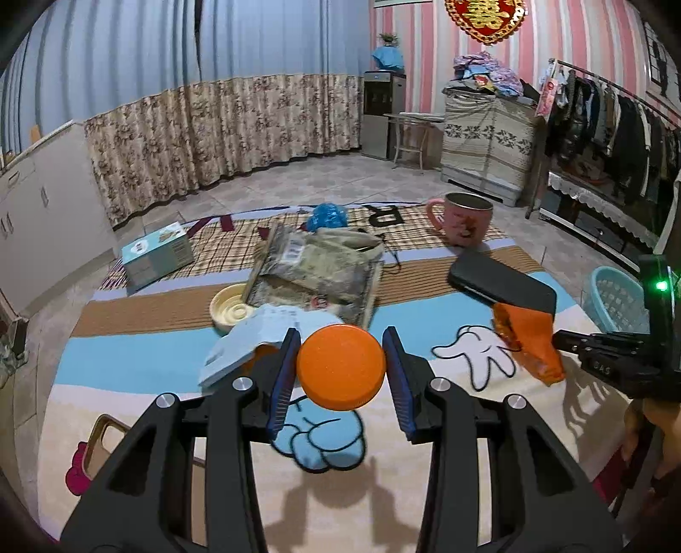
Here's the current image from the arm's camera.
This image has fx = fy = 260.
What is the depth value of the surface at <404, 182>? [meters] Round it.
2.09 m.
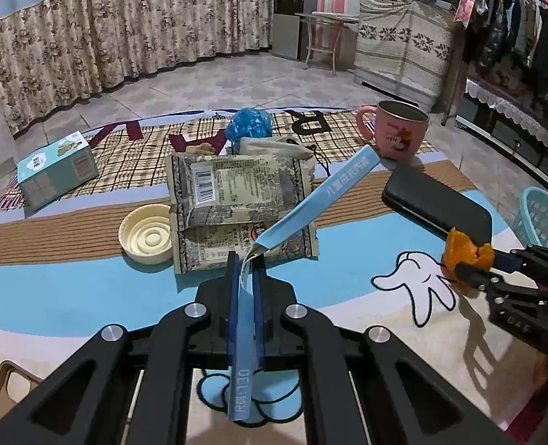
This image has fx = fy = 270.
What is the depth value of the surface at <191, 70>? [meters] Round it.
2.05 m.
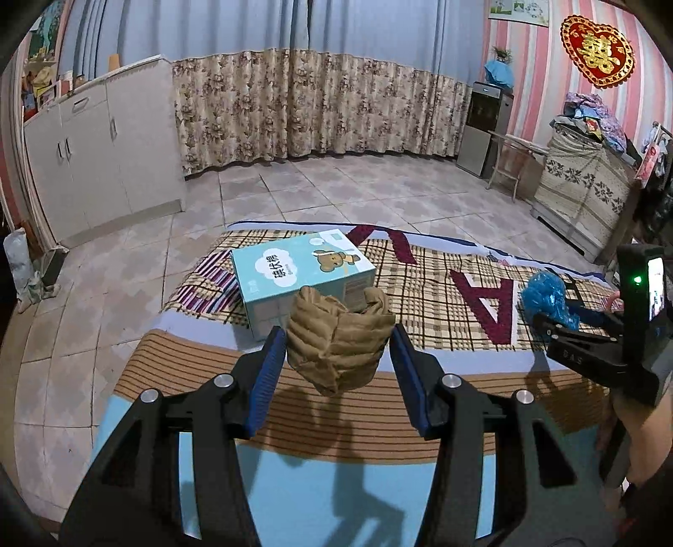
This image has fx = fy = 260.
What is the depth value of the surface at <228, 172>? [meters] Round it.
1.83 m.
